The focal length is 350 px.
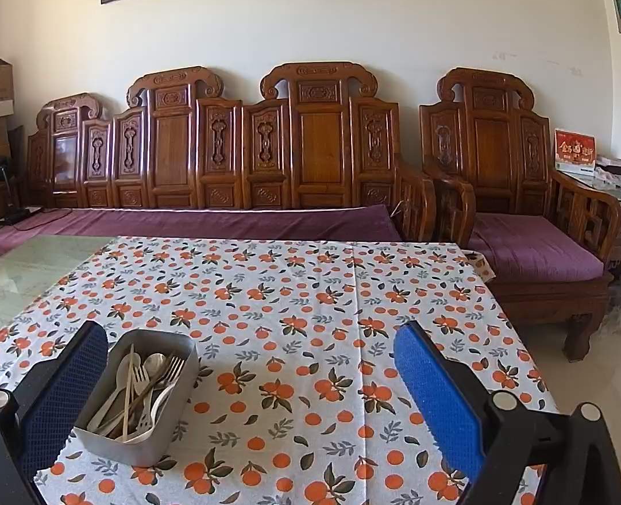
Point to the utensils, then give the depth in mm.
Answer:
[141,388], 434 mm

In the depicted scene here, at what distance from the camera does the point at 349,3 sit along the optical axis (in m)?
1.311

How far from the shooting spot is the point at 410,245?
92.1 centimetres

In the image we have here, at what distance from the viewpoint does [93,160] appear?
1.588 meters

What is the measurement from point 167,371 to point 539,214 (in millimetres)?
1675

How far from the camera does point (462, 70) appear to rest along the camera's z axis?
135.8 centimetres

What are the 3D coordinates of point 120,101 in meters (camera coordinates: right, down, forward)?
(-0.981, -0.796, 1.544)

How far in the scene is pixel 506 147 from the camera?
1419 mm

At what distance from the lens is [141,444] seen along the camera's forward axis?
313 mm

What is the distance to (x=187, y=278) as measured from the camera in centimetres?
75.5

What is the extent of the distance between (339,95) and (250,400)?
1.349 meters

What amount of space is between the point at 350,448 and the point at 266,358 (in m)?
0.208

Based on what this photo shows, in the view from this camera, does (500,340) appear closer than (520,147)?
Yes

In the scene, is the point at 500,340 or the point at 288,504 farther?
the point at 500,340

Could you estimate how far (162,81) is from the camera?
1461 millimetres

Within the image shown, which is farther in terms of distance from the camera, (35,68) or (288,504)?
(35,68)

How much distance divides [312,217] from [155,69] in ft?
3.567

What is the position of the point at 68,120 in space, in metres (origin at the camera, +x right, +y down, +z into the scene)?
(-1.342, -0.739, 1.546)
